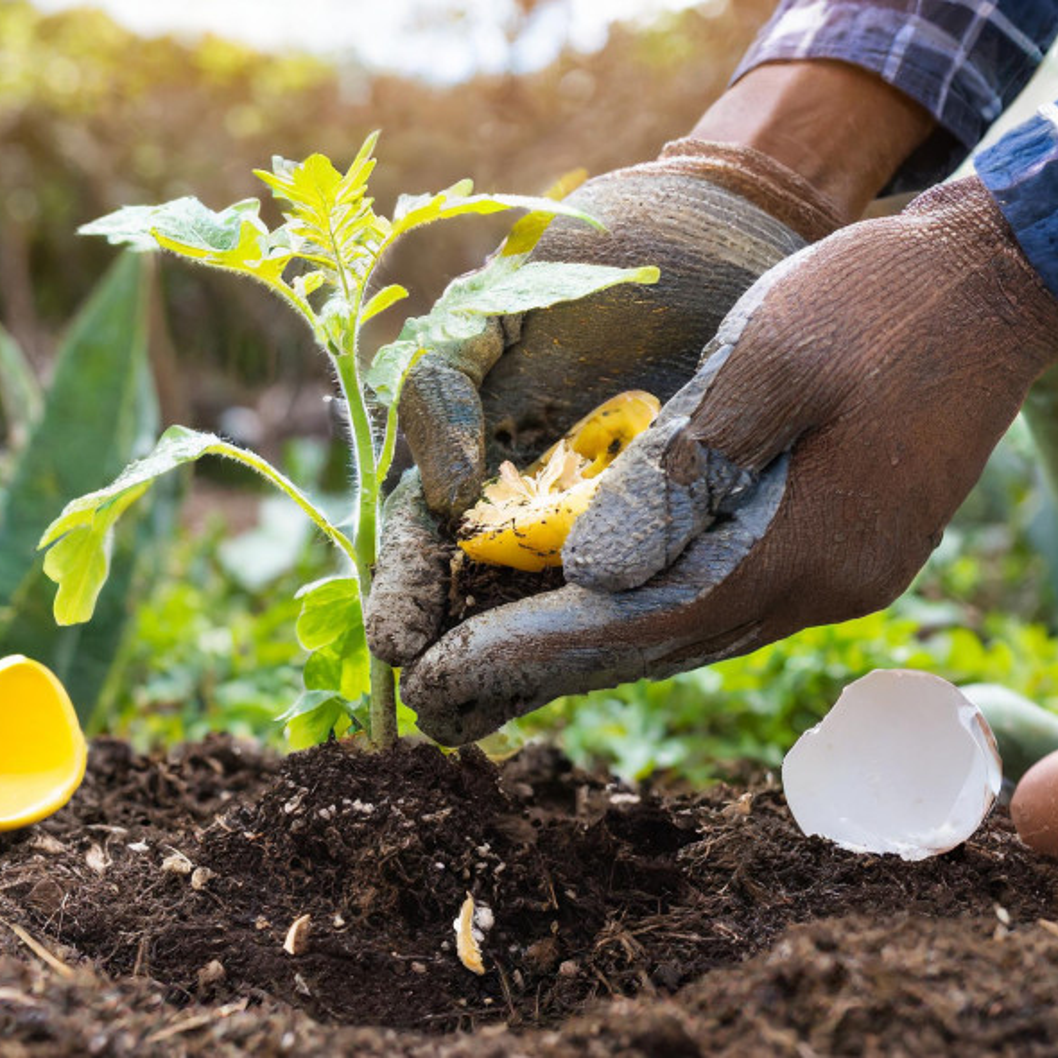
Query: What is the distance between the camera and the eggshell fragment in soil at (895, 766) (millimetres)?
Result: 464
Query: The spot at pixel (854, 486) or the spot at pixel (978, 61), which one's closer?
Result: spot at pixel (854, 486)
Query: Distance of the gardening glove at (779, 467) from the lens (millimetres)?
Result: 446
Query: Estimate the depth separation of the spot at pixel (725, 165) relative to the spot at pixel (1033, 169). [millimetres]
Result: 77
Query: Kindly provide the distance between the eggshell fragment in soil at (895, 766) and the gardening glove at (779, 467). [millimetres]
Result: 81
Query: Measure how far the spot at pixel (978, 61) and the spot at pixel (854, 486) are from each other. [millimetres]
Result: 185
